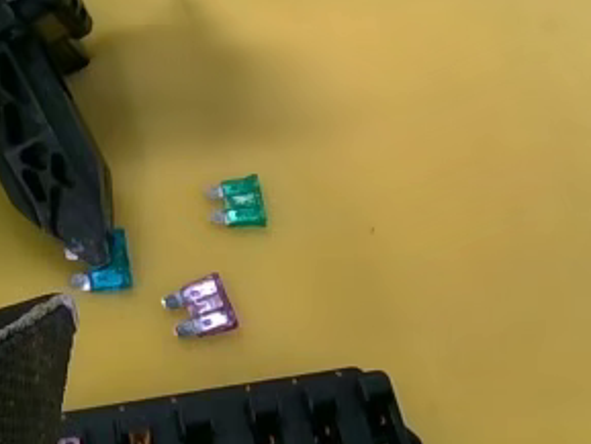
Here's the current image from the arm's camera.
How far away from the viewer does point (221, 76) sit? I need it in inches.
11.5 in.
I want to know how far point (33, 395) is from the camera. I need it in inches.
3.5 in.
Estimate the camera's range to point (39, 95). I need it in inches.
8.8 in.
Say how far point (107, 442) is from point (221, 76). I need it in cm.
14.9 cm.
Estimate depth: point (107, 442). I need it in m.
0.185 m.
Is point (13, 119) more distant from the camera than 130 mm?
Yes.
